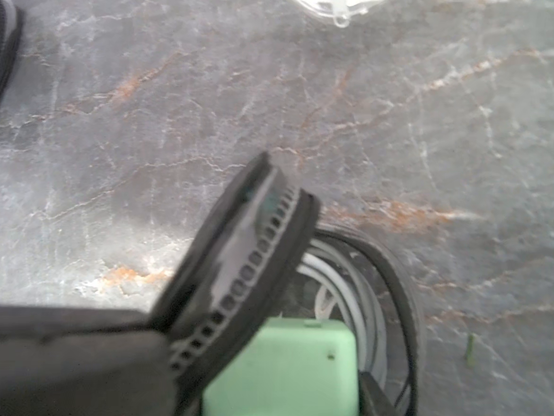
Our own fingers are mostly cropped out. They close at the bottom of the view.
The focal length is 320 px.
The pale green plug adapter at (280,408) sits 24 millimetres from the gripper's fingertips.
